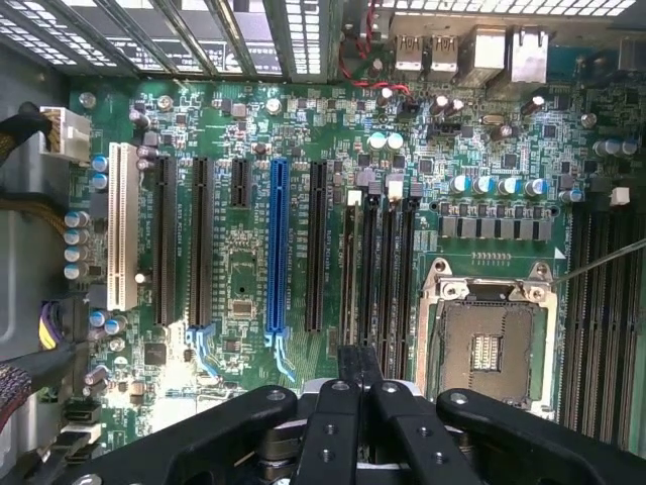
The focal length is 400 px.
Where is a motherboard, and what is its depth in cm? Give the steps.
Pixel: (263, 227)
Endpoints: (68, 265), (571, 238)
Span in pixels = sqrt((571 - 68)**2 + (265 - 238)**2) = 504 px
Physical span ~ 26.9 cm
Depth = focal length * physical span / span in pixels = 400 * 26.9 / 504 = 21.3 cm
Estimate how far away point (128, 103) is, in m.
0.21
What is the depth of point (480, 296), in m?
0.21
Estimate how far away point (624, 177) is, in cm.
21.3
